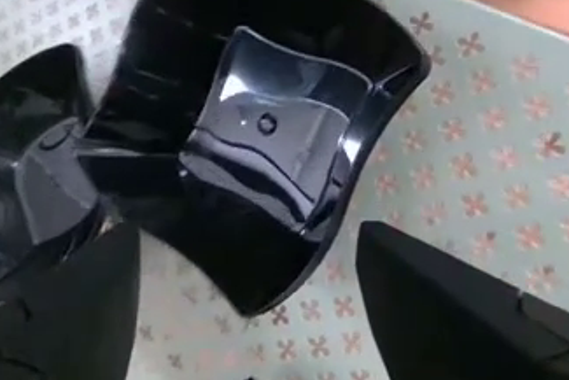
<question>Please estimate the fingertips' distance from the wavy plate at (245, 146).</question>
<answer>7.6 cm</answer>
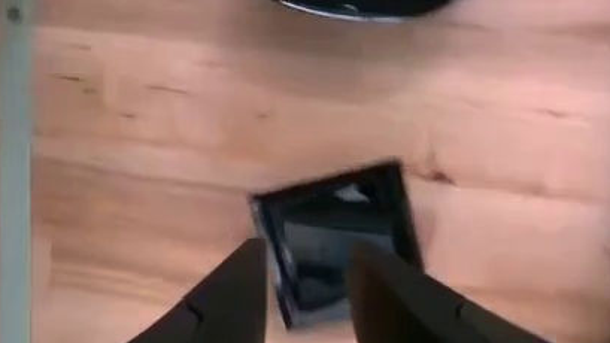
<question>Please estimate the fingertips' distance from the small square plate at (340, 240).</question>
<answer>9.9 cm</answer>
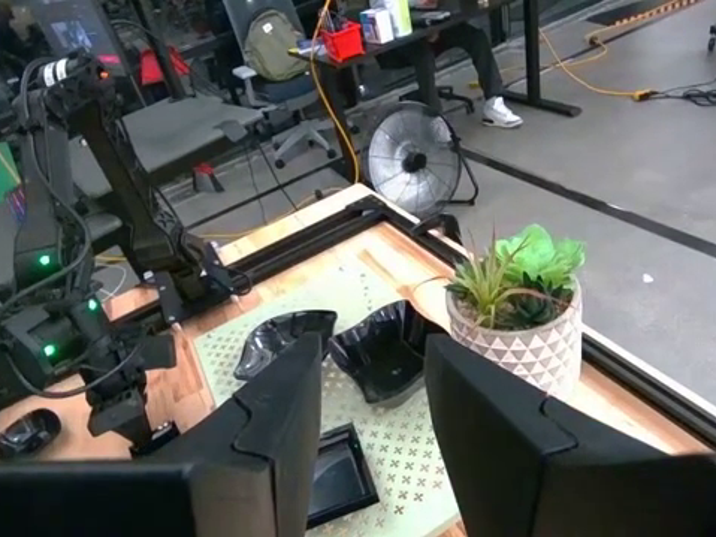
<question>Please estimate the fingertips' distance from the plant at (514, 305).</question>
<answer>37.6 cm</answer>
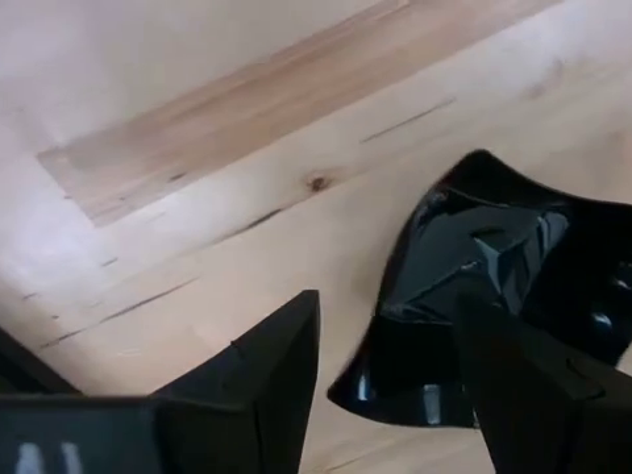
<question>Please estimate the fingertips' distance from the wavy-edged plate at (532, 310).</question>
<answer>3.6 cm</answer>
